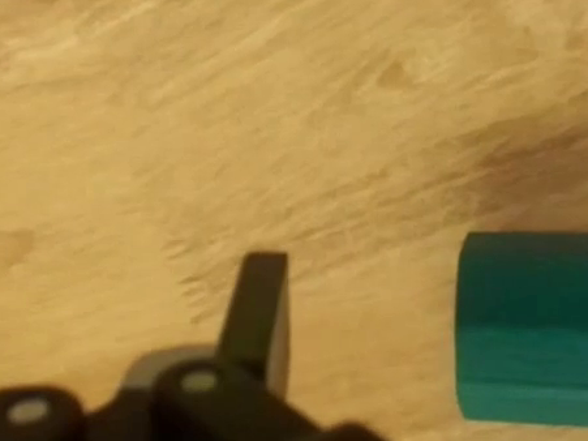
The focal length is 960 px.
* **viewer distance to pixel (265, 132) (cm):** 23
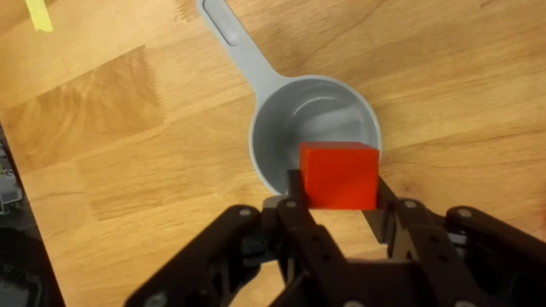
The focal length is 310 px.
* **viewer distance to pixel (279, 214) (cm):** 12
